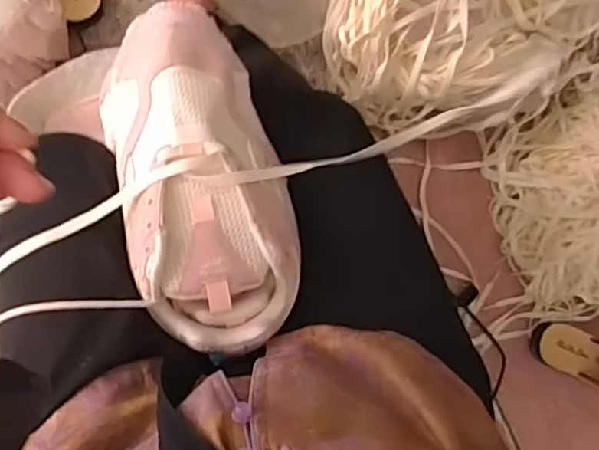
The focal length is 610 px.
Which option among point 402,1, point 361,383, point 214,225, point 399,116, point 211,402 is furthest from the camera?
point 399,116

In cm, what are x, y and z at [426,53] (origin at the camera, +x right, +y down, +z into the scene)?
(14.8, -20.1, 74.5)

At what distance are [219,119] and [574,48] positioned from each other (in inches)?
24.56

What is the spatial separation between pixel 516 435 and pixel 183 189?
68.6 centimetres

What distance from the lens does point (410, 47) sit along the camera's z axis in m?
0.735

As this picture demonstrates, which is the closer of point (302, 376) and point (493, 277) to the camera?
point (302, 376)

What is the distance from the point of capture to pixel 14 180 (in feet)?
0.850

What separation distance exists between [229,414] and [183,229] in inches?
5.66

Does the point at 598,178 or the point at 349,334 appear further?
the point at 598,178

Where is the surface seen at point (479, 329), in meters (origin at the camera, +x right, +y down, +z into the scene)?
(0.263, 0.153, 0.893)

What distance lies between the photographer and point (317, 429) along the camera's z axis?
0.346 metres

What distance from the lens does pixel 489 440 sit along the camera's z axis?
394 mm

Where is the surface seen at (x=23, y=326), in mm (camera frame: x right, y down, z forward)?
(-197, 72, 416)

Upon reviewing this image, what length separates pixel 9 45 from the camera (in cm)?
71.2

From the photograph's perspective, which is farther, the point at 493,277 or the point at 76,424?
the point at 493,277

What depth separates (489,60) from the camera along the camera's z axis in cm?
73.9

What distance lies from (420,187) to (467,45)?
8.72 inches

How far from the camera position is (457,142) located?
3.087ft

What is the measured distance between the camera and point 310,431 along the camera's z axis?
0.342 metres

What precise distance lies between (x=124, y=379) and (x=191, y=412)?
0.293ft

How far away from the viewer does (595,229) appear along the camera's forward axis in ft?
2.710

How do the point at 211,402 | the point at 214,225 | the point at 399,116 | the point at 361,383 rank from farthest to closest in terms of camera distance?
the point at 399,116
the point at 214,225
the point at 361,383
the point at 211,402

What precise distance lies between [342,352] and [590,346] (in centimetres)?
62.5
